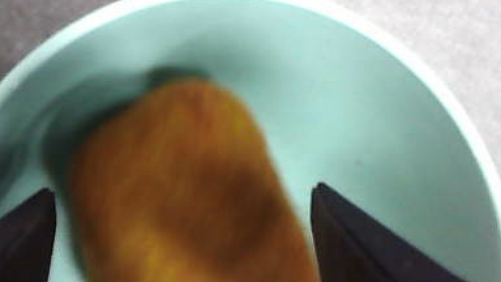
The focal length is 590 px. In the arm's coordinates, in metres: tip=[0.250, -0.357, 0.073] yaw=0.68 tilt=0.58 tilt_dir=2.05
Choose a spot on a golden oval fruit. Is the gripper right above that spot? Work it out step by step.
Golden oval fruit: at (189, 231)
Going straight down, the gripper lands at: (188, 202)
Error right in the picture ≈ 0.000 m
Error up in the picture ≈ -0.006 m
Picture right, in the arm's axes = (cos(yaw), sin(yaw)) = (cos(0.68), sin(0.68)) = (0.778, 0.629)
Picture up, in the arm's axes = (-sin(yaw), cos(yaw)) = (-0.629, 0.778)
Move = error right × picture right + error up × picture up = 0.000 × (0.778, 0.629) + (-0.006) × (-0.629, 0.778) = (0.004, -0.005) m
New position = tip + move = (0.250, -0.357) + (0.004, -0.005) = (0.254, -0.362) m
Distance to move = √(0.004² + (-0.005)²) = 0.006 m
Lined up (within 0.02 m)? 0.006 < 0.02, so yes
